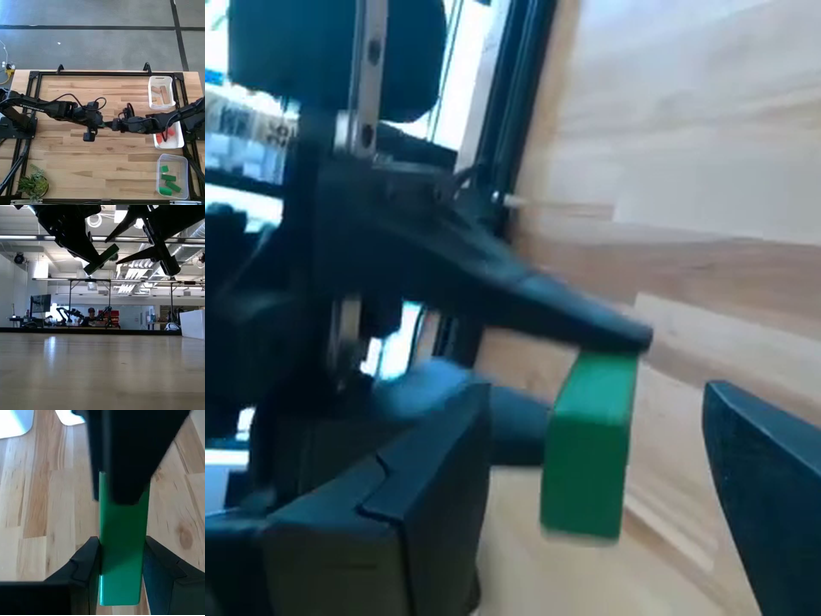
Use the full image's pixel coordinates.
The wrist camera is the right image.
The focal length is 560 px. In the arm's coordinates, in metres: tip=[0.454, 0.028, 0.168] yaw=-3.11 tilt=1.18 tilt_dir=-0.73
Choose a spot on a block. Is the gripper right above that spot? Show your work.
Block: at (590, 442)
Where the gripper would land: (606, 405)
Gap right in the picture ≈ 0.000 m
Gap up in the picture ≈ -0.007 m
Picture right, in the arm's axes = (cos(yaw), sin(yaw)) = (cos(-3.11), sin(-3.11)) = (-1.000, -0.032)
Picture up, in the arm's axes = (-sin(yaw), cos(yaw)) = (0.032, -1.000)
Move = gap right × picture right + gap up × picture up = 0.000 × (-1.000, -0.032) + (-0.007) × (0.032, -1.000) = (0.000, 0.007) m
New position = tip + move = (0.454, 0.028) + (0.000, 0.007) = (0.454, 0.035) m
Length of the move = √(0.000² + 0.007²) = 0.007 m
Lined up (within 0.02 m)? 0.007 < 0.02, so yes
